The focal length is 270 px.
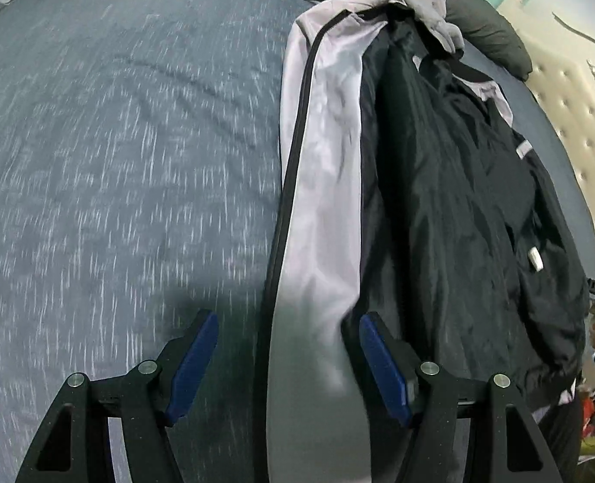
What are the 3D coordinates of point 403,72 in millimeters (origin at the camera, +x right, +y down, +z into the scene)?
(104, -164, 207)

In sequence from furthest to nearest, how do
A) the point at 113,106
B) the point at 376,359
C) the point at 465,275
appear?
the point at 465,275
the point at 113,106
the point at 376,359

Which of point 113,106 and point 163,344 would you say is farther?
point 113,106

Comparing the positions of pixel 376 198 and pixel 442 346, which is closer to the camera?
pixel 442 346

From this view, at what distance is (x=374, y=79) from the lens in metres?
0.215

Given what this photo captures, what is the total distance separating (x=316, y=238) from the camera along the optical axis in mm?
176

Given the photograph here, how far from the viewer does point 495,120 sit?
0.341 m

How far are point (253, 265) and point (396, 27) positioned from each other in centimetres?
35.4

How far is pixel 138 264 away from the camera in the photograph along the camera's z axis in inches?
5.56

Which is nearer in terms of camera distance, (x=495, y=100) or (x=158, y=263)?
(x=158, y=263)

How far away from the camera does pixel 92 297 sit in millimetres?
125

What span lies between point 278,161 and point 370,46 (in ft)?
0.632

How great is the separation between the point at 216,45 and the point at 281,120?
13.0 centimetres

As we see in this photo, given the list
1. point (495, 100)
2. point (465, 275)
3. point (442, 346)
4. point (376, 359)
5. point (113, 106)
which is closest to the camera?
point (376, 359)

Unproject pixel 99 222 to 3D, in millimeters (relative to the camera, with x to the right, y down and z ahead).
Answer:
(-128, -13, 139)

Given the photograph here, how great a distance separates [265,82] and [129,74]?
13.3cm

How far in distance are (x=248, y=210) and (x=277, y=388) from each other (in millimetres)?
112

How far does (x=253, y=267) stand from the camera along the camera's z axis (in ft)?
0.540

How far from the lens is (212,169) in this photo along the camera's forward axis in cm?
17.5

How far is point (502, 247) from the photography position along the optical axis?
0.832ft

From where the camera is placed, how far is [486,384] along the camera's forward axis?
62 millimetres

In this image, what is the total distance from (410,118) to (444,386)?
7.55 inches

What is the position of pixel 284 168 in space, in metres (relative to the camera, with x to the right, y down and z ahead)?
(-0.009, -0.054, 0.192)
